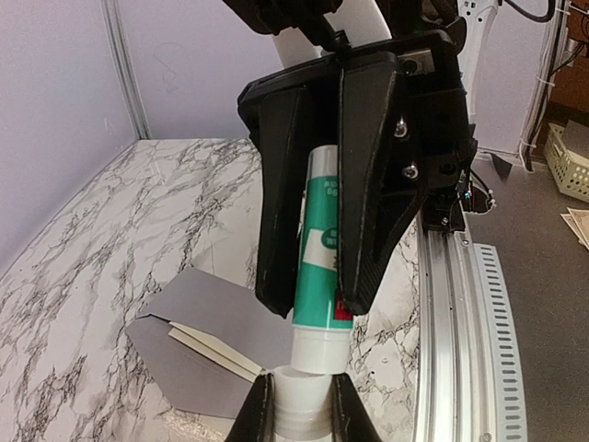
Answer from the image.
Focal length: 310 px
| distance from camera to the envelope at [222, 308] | 14 in. |
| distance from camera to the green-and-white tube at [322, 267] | 4 in. |
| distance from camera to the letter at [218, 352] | 12 in. |
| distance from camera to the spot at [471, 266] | 15 in. |
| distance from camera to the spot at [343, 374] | 3 in. |
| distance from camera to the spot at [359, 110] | 4 in. |
